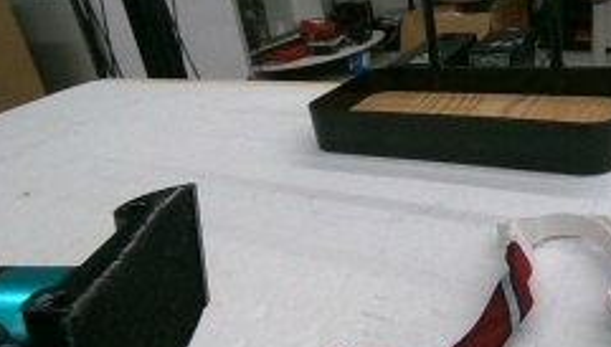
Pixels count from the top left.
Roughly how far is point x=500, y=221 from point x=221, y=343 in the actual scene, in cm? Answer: 13.7
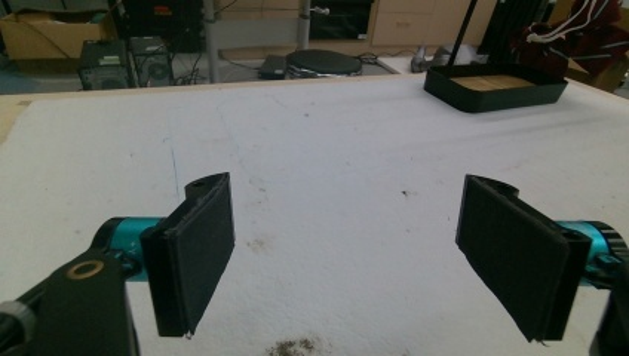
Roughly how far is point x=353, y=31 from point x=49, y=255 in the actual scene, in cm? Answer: 297.3
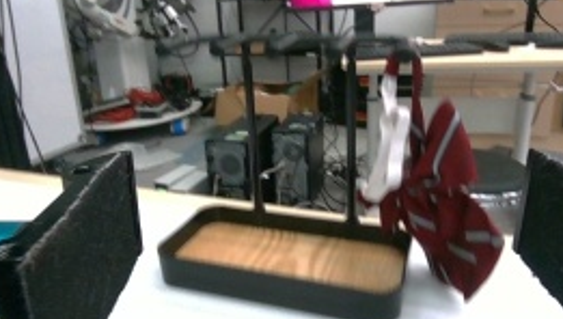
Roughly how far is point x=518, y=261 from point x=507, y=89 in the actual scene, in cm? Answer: 172.4
